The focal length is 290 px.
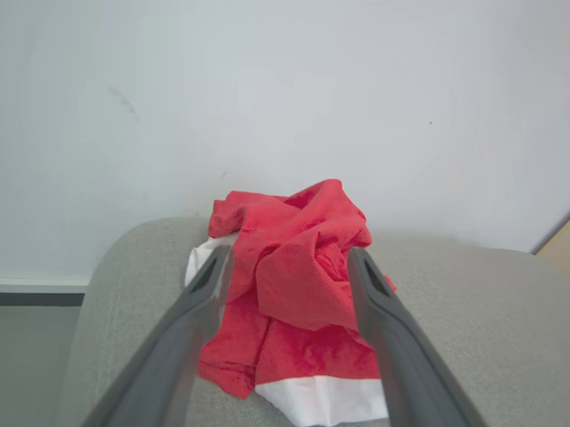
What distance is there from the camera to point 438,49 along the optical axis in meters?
0.489

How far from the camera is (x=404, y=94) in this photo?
1.708 feet

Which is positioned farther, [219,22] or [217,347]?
[219,22]

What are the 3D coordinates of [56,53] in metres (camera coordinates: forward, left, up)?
(0.360, 0.279, 0.195)

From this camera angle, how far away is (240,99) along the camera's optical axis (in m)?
0.453

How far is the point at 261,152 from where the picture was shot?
0.510 m

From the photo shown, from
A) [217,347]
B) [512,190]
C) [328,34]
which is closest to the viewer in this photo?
[217,347]

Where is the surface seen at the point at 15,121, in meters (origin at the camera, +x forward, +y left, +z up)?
(0.385, 0.356, 0.122)

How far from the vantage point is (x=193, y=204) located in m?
0.531

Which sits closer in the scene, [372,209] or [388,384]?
[388,384]

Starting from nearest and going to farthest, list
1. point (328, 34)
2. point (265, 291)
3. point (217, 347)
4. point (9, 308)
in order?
point (265, 291) < point (217, 347) < point (328, 34) < point (9, 308)

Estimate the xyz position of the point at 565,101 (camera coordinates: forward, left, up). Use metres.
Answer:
(0.630, -0.637, 0.257)

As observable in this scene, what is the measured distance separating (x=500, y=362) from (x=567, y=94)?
662 mm

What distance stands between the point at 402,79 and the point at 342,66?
118 mm

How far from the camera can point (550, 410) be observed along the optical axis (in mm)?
262

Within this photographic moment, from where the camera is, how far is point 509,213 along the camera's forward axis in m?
0.832

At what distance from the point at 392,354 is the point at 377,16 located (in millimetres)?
505

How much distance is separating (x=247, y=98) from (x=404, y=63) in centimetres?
26.6

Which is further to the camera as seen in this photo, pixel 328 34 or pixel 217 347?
pixel 328 34

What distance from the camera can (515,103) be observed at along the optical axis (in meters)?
0.590

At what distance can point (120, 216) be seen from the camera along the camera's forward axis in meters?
0.504

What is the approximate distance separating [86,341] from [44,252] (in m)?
0.350

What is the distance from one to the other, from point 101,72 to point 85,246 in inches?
11.81
